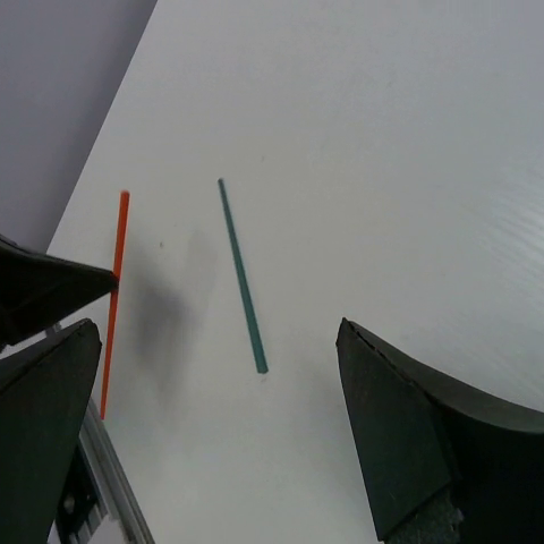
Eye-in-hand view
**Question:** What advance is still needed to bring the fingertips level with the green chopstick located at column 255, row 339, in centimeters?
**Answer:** 11.2 cm

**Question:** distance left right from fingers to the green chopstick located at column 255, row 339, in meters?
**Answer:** 0.021 m to the right

